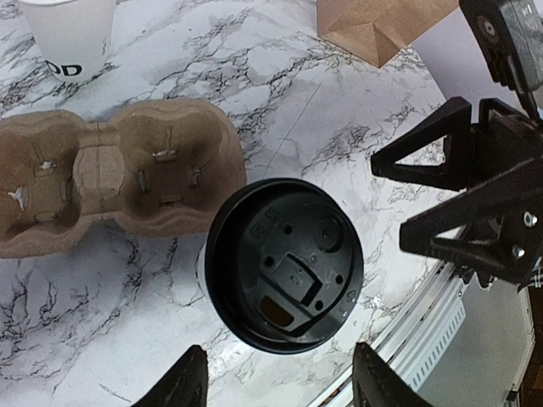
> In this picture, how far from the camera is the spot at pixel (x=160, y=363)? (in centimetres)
19.4 cm
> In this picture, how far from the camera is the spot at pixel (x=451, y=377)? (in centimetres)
34.1 cm
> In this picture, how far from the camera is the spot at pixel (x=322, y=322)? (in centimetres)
12.5 cm
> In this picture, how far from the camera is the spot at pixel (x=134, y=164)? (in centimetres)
20.7 cm
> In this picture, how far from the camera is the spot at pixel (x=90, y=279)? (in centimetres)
18.6 cm
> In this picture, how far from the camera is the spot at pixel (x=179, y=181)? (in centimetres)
23.1 cm
